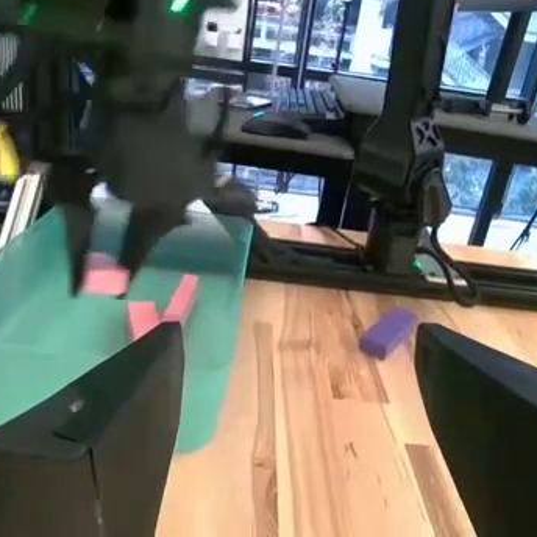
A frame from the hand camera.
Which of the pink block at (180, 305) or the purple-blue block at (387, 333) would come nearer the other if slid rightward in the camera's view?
The pink block.
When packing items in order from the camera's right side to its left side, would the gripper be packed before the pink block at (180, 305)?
Yes.
